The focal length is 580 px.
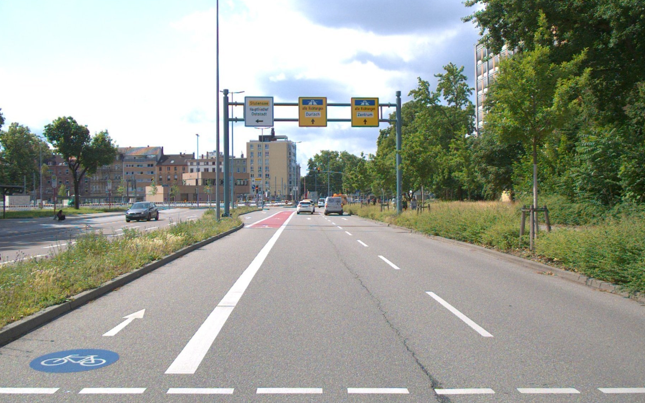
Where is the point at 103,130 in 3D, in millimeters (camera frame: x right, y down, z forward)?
(-27570, -8450, 72069)

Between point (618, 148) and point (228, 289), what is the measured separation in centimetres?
2220

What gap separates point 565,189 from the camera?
26.0 m

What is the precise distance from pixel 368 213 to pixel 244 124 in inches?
595

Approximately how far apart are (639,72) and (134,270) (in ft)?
71.3

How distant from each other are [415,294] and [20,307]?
5.47 metres

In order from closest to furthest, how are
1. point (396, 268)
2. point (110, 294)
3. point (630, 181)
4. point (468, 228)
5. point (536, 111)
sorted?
point (110, 294) → point (396, 268) → point (536, 111) → point (468, 228) → point (630, 181)

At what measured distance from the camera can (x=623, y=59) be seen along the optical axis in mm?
25115

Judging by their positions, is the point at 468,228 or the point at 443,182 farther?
the point at 443,182

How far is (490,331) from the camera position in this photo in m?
6.63

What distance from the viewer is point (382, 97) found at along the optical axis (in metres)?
35.5

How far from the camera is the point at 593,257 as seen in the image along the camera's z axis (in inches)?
405

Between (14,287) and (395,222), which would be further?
(395,222)

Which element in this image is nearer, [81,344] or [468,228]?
[81,344]

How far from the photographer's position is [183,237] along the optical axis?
15.7m

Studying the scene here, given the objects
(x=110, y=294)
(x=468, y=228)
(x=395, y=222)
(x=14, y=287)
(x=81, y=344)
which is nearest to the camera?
(x=81, y=344)

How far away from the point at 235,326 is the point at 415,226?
64.1 feet

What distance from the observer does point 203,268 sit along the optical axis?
39.3 feet

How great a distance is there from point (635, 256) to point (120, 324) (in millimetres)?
7741

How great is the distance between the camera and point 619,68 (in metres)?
24.9

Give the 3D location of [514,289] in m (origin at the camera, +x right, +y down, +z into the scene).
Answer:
(3.21, 1.41, 9.66)

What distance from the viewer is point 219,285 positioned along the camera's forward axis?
9.72 meters

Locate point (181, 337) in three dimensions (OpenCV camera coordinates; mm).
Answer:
(-1511, 1392, 6189)
